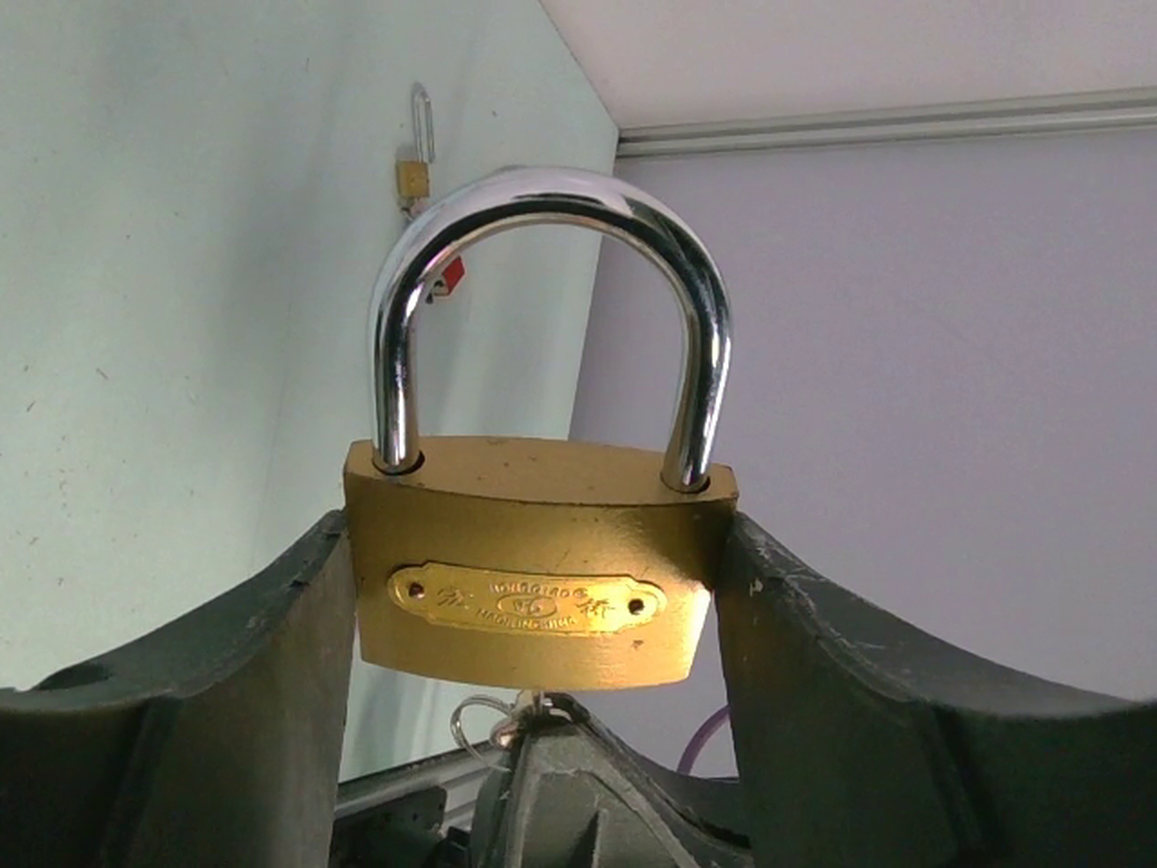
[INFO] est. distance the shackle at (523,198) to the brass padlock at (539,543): 0.06 m
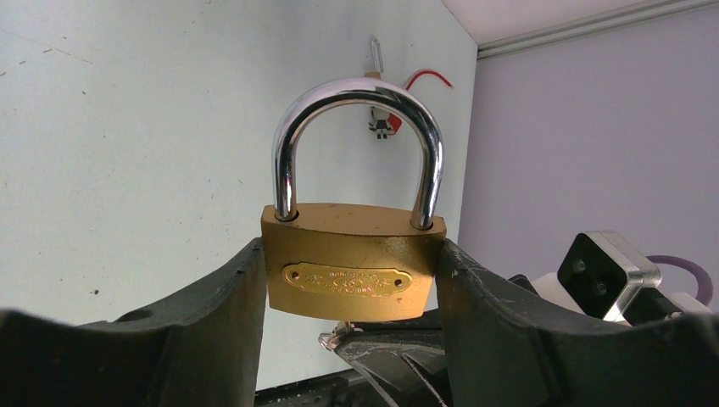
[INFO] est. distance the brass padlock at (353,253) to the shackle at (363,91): 0.06 m
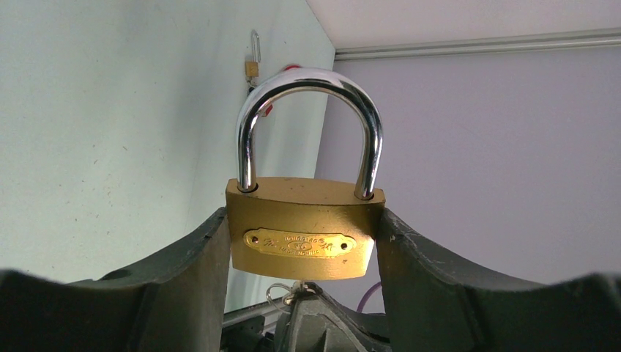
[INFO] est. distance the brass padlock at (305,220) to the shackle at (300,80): 0.06 m
